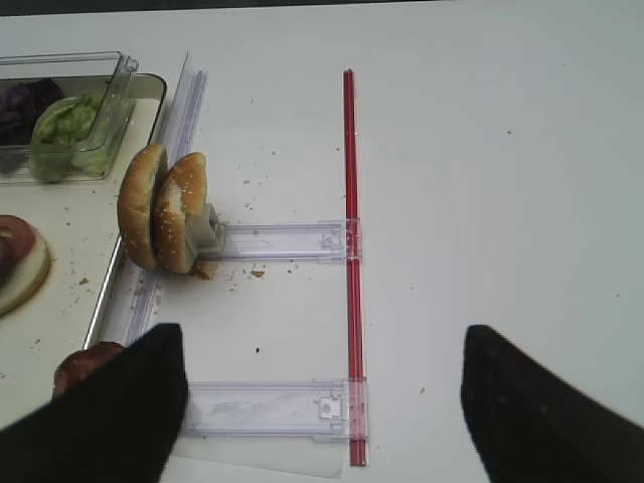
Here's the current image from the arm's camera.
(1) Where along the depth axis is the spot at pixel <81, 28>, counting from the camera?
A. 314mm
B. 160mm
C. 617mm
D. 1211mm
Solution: C.
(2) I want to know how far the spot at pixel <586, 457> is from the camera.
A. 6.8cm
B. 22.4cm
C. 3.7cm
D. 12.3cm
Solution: A.
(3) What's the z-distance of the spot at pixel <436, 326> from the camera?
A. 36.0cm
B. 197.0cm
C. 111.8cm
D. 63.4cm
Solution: A.
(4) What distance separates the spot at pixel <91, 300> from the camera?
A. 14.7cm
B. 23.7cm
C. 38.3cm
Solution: C.
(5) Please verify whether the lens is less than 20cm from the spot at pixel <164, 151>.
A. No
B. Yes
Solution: A.
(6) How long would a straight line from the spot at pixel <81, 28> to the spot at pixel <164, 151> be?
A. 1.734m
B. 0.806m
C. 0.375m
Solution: C.
